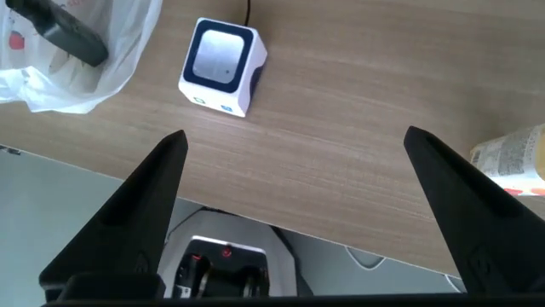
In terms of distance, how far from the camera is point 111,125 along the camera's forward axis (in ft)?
1.483

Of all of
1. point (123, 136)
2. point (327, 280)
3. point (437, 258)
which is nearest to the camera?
point (437, 258)

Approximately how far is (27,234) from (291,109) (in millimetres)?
1504

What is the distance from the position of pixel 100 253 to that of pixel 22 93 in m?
0.442

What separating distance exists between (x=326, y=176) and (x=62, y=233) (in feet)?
4.548

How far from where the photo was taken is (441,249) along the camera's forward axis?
0.356 m

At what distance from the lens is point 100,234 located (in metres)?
0.075

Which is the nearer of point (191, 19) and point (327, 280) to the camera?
point (191, 19)

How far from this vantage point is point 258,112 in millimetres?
421

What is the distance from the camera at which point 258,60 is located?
406 mm

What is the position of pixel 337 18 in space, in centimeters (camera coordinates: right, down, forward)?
(10.4, -20.9, 43.3)

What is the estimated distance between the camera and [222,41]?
1.251 feet

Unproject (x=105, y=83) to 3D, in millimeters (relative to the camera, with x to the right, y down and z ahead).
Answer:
(-248, -103, 413)

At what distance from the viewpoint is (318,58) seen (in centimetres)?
42.4

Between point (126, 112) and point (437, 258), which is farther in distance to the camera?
point (126, 112)

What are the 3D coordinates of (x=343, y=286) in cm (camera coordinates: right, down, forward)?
(26.2, 48.3, 99.6)

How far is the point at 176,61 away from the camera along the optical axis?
1.500 feet

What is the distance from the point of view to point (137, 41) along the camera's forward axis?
42.5 centimetres

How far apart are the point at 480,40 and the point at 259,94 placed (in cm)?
32.8

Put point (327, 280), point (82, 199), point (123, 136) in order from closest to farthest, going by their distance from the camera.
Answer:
point (123, 136), point (327, 280), point (82, 199)

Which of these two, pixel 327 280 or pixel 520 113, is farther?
pixel 327 280

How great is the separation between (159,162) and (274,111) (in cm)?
32.7

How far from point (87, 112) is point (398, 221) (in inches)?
20.12
